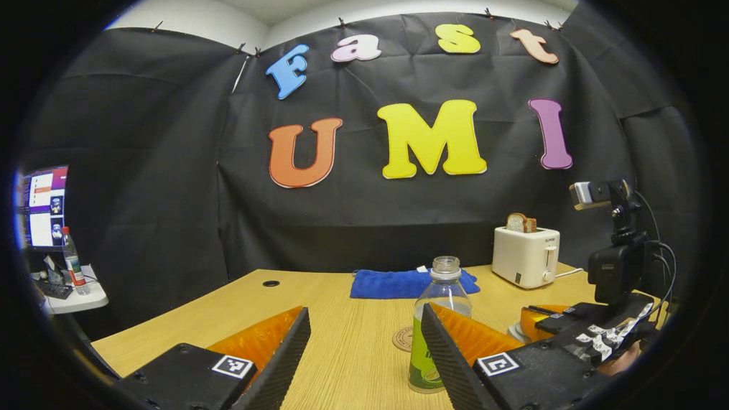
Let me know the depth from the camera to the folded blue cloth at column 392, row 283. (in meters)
Its depth is about 0.570 meters.

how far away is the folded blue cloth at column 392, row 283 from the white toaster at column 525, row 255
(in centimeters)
Somewhere around 35.3 centimeters.

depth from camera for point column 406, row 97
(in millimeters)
The depth is 703 millimeters.

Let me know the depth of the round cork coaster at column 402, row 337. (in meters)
Maybe 0.320 meters.

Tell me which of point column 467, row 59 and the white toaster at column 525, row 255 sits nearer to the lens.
Pretty sure it's the white toaster at column 525, row 255.

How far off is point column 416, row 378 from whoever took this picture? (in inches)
The camera is 7.1 inches from point column 416, row 378.

